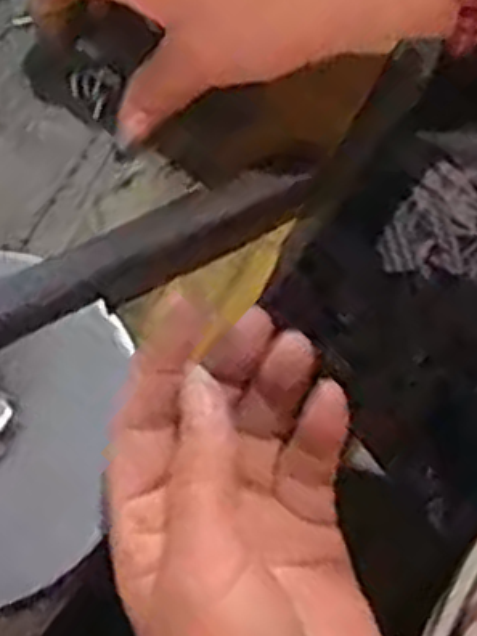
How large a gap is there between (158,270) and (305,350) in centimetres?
8.3

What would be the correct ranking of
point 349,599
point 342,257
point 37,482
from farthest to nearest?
point 342,257 > point 37,482 > point 349,599

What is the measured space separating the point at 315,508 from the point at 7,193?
17.5 centimetres

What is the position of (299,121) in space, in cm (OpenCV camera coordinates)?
(2.5, -8.2, 42.8)

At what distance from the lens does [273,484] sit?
1.214ft

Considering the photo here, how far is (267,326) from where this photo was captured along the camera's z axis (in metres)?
0.358

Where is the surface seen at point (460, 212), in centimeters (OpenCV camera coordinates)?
(12.1, -5.7, 56.5)

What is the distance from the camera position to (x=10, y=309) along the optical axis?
1.294 ft

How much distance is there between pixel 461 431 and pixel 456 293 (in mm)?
77

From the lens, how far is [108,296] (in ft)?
1.336

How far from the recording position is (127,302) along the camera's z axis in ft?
1.355

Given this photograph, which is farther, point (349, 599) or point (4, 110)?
point (4, 110)

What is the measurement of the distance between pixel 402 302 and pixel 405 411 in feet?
0.201

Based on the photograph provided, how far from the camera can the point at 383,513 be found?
604 mm

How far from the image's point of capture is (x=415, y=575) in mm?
604

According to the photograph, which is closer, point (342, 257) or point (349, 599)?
point (349, 599)

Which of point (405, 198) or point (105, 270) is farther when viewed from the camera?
point (405, 198)

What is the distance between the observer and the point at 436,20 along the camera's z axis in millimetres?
338

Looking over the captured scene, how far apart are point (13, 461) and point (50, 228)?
0.091 m

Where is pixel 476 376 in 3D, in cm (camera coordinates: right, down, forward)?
(12.8, 3.1, 56.5)

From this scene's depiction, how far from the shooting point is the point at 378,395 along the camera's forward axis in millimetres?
579

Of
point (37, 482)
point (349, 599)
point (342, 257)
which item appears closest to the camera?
point (349, 599)

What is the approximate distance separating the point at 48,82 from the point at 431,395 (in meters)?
0.269
